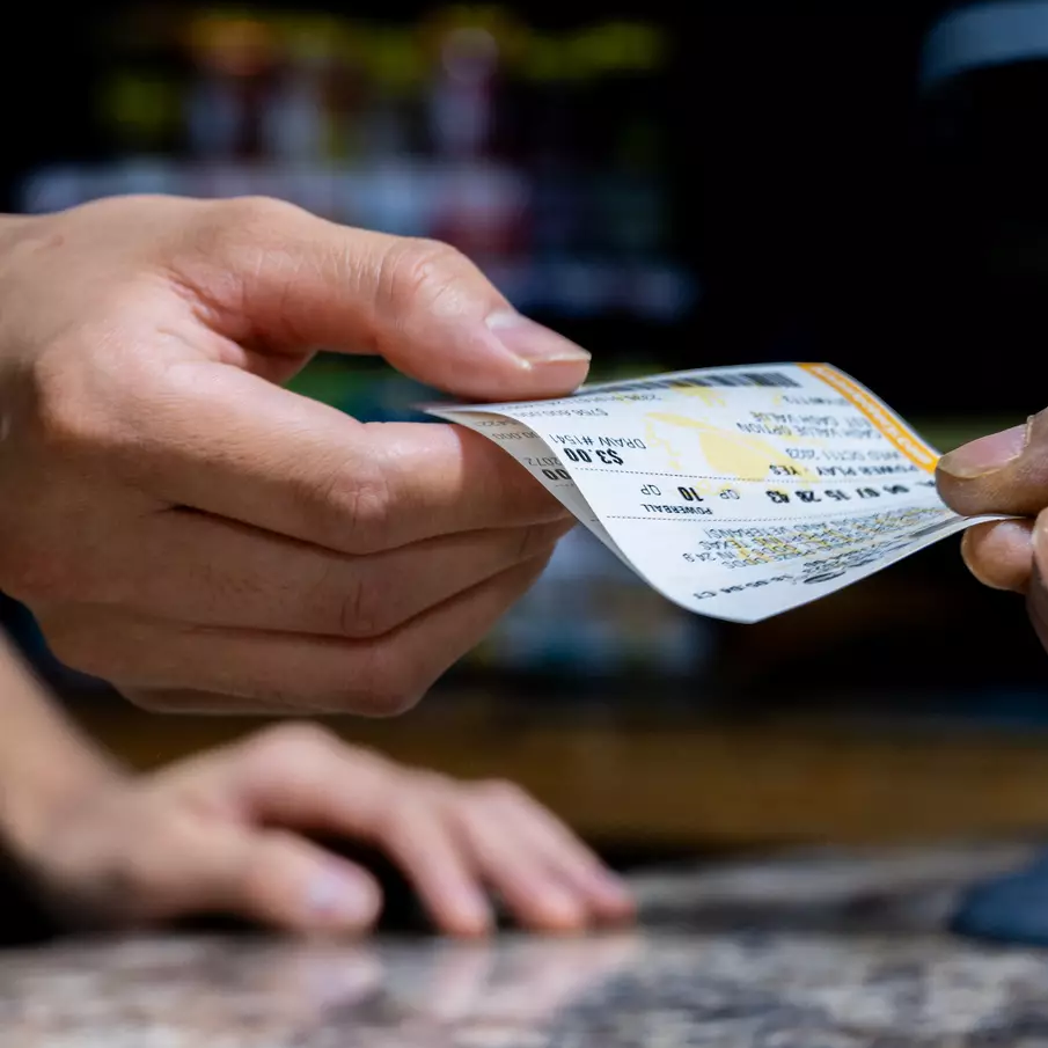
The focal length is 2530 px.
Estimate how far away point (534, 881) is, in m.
0.605
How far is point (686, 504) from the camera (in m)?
0.432
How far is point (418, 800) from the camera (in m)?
0.624
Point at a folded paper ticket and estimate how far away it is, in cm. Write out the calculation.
Position in the image: (732, 479)
Edges: (432, 410), (992, 520)
Size in the image = sqrt((992 - 432)^2 + (520 - 410)^2) = 571 px
True size: about 10.0 cm
Distance from the camera = focal length * true size / size in the image = 2530 * 10.0 / 571 = 44.3 cm
